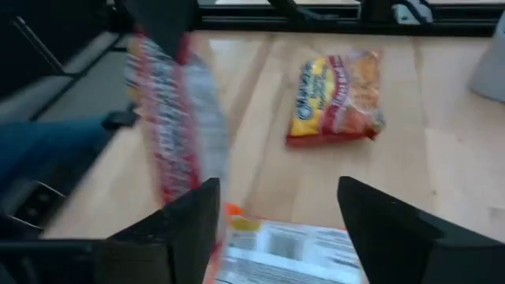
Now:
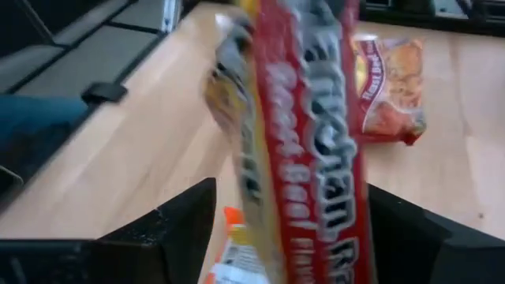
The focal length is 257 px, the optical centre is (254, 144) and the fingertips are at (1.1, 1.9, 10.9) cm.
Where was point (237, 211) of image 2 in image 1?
[236, 205]
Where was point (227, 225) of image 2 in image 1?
[229, 217]
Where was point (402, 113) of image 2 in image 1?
[364, 115]
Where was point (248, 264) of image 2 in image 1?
[246, 244]
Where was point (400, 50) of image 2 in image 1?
[361, 62]
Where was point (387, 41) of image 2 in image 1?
[350, 55]
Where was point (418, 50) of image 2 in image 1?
[376, 60]
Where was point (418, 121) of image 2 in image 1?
[377, 120]
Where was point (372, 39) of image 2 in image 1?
[338, 54]
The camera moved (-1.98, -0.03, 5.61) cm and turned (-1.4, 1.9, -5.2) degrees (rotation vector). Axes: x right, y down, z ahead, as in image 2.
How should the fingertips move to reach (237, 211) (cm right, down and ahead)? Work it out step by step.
Same point in image 1: (236, 205)
Lens distortion: small
With the camera's turn undone = (236, 205) rotated by (1.4, -1.9, 5.2) degrees = (222, 196)
Parallax in x = 222 - 237 = -15 px
Pixels from centre = 222 - 254 = -32 px
Depth = (focal length · move right - pixels from centre · move ahead) / parallax = (257 · (-1.98) - (-32) · 5.61) / (-15) = (-508.86 - (-179.52)) / (-15) = -329.34 / (-15) = 22.0 cm
Right of the camera = (x - centre x) · depth / focal length = (237 - 254) · 22.0 / 257 = -1.5 cm
Down from the camera = (y - centre y) · depth / focal length = (211 - 144) · 22.0 / 257 = 5.7 cm
From the fingertips = (right, down, depth) - fingertips = (-1.5, 5.7, 22.0) - (1.1, 1.9, 10.9) = (-2.6, 3.8, 11.1) cm
Between the fingers? no
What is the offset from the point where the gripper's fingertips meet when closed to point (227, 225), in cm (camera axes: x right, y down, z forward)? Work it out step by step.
Same point in image 1: (229, 217)
Lens distortion: small
With the camera's turn undone = (229, 217) rotated by (1.4, -1.9, 5.2) degrees = (214, 208)
Parallax in y = 208 - 225 = -17 px
Pixels from centre = 208 - 144 = 64 px
Depth = (focal length · move down - pixels from centre · move ahead) / parallax = (257 · (-0.03) - 64 · 5.61) / (-17) = (-7.71 - 359.04) / (-17) = -366.75 / (-17) = 21.6 cm
Right of the camera = (x - centre x) · depth / focal length = (227 - 254) · 21.6 / 257 = -2.3 cm
Down from the camera = (y - centre y) · depth / focal length = (225 - 144) · 21.6 / 257 = 6.8 cm
From the fingertips = (right, down, depth) - fingertips = (-2.3, 6.8, 21.6) - (1.1, 1.9, 10.9) = (-3.4, 4.9, 10.7) cm
Between the fingers? no
